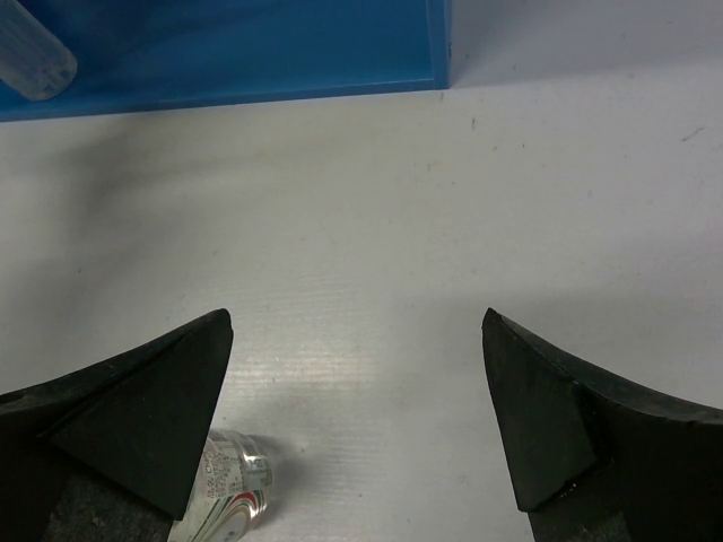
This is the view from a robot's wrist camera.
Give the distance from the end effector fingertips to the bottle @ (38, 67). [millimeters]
Around 449 millimeters to the bottle @ (38, 67).
